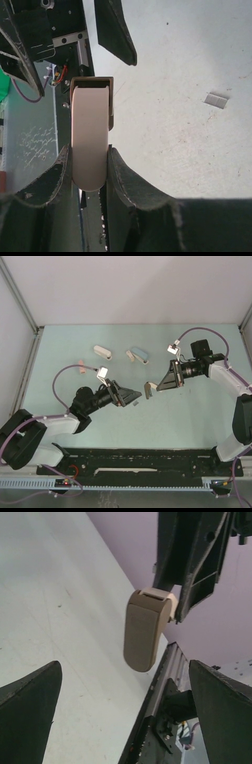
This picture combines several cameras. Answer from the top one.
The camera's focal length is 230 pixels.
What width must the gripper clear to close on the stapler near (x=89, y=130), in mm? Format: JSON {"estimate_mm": 22}
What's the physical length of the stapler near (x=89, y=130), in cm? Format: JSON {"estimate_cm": 6.9}
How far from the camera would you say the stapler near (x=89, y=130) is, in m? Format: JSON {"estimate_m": 0.135}
